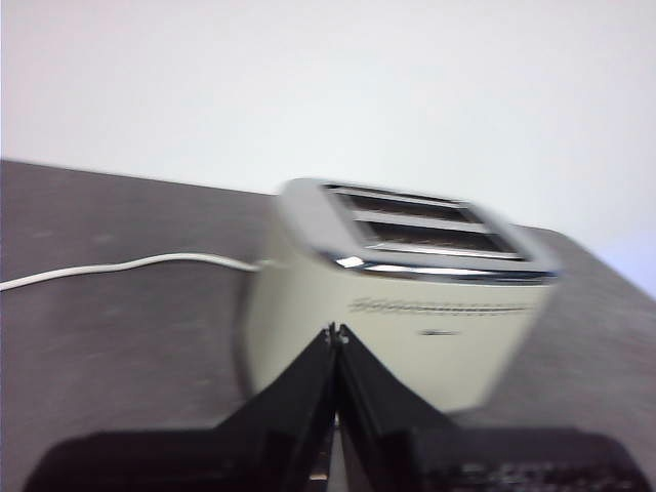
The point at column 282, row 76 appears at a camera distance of 75cm.
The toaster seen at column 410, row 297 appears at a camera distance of 34cm.
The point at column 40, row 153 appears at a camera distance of 70cm.
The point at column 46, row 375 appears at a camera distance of 38cm.
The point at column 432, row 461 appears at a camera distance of 5cm.
